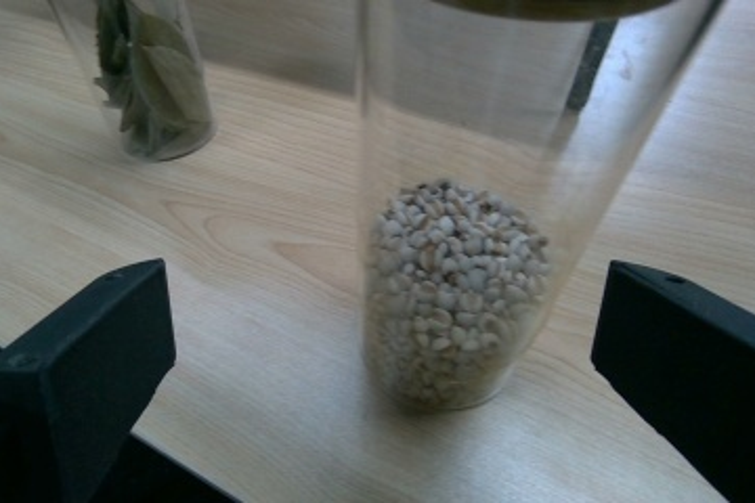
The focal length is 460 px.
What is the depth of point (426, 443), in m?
0.161
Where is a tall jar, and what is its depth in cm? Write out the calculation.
Pixel: (131, 36)
Edge pixels: (91, 84), (199, 56)
Size in the image = √((199 − 91)² + (84 − 56)²) = 112 px
True size ≈ 5.9 cm
Depth = focal length × true size ÷ size in the image = 460 × 5.9 ÷ 112 = 24.2 cm
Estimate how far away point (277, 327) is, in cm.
19.5
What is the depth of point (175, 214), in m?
0.243
